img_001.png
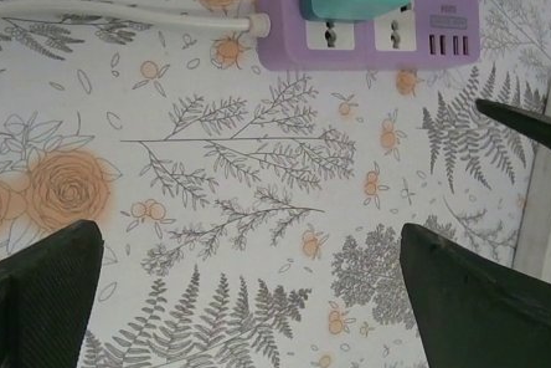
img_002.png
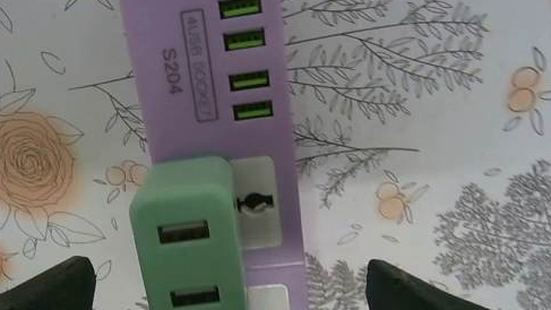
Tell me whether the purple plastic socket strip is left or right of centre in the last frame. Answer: left
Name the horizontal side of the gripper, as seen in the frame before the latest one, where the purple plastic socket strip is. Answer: right
